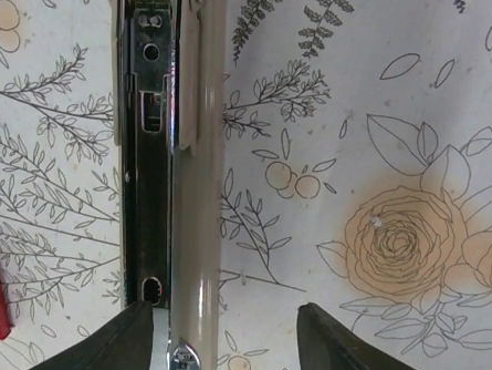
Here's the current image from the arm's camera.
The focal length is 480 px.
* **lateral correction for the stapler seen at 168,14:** left
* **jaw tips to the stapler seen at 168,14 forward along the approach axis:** 5 cm
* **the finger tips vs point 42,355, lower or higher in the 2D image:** higher
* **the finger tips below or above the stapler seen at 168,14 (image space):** below
